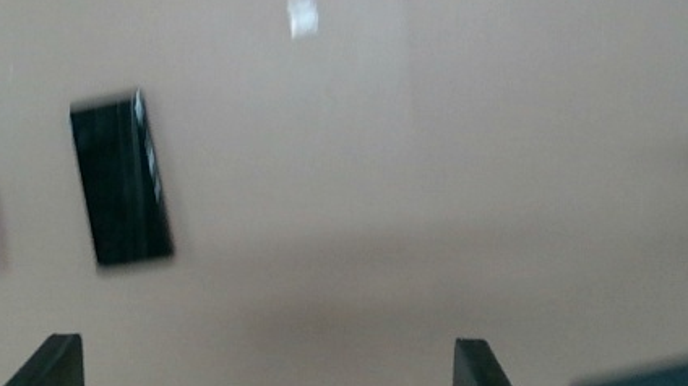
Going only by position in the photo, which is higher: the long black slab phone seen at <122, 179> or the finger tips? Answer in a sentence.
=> The long black slab phone seen at <122, 179> is higher in the photo.
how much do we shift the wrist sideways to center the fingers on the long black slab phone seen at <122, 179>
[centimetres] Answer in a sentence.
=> Measured left/right from the fingertips, the long black slab phone seen at <122, 179> sits 16.2cm to the left.
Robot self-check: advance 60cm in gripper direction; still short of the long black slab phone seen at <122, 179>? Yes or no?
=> no
